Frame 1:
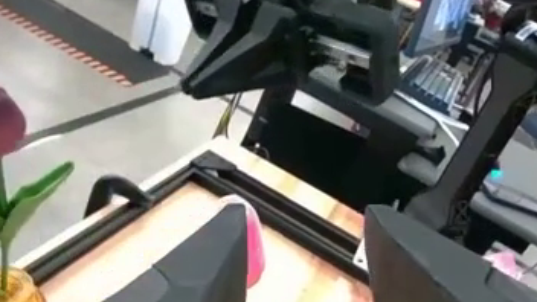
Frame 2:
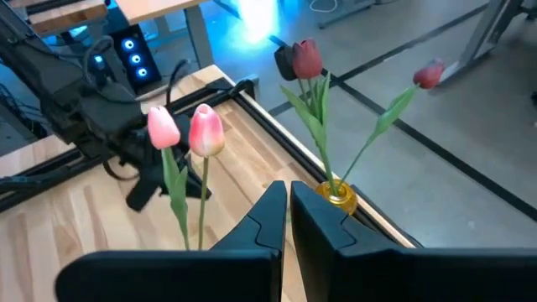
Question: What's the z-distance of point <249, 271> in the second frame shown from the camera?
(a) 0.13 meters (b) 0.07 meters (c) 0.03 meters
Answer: (c)

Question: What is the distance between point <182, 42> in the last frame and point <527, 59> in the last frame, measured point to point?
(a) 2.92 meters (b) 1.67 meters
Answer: (a)

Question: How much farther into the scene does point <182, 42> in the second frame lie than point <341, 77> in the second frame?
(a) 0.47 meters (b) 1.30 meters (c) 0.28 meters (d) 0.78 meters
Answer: (a)

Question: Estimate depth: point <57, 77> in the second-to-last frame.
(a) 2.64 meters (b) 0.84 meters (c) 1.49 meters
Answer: (a)

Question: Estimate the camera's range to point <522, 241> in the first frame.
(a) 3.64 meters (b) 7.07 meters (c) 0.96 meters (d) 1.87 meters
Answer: (c)

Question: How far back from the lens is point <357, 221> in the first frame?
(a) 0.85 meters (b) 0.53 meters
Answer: (a)

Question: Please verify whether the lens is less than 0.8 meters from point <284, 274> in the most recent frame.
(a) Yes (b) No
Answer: (a)

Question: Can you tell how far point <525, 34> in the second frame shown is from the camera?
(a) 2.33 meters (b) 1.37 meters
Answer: (a)

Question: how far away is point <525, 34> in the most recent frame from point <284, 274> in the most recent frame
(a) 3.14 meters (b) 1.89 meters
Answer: (a)

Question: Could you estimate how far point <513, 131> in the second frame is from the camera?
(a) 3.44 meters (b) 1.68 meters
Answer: (b)

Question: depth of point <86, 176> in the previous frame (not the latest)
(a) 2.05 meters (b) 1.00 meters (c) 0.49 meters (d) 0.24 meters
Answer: (a)

